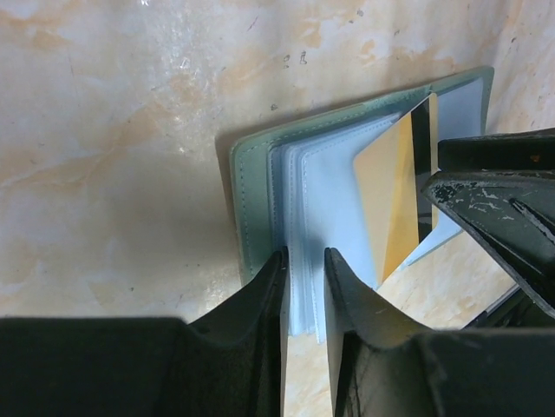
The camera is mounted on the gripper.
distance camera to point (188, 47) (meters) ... 0.10
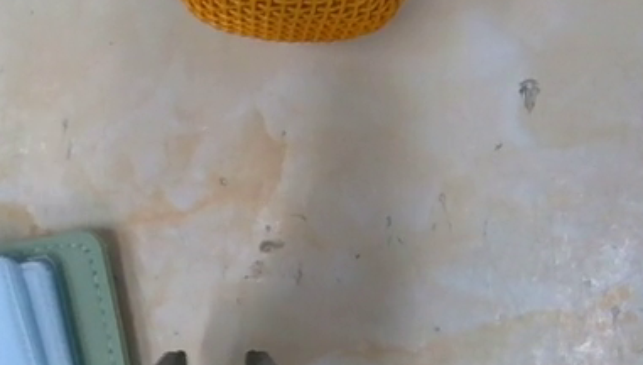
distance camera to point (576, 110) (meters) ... 0.15
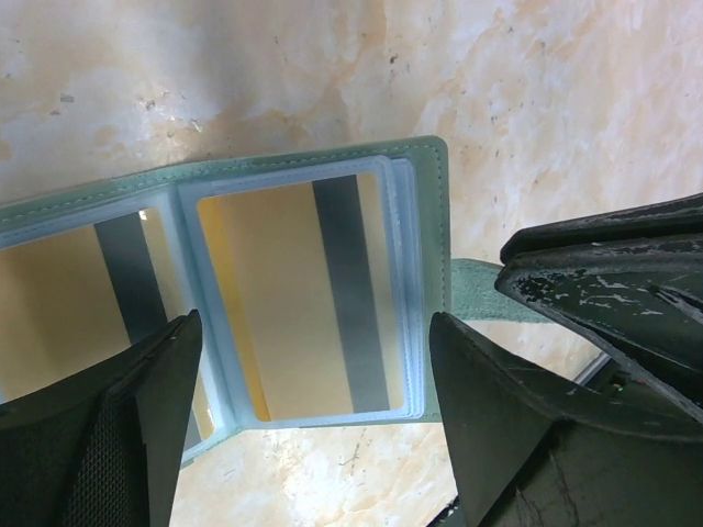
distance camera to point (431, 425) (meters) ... 0.27
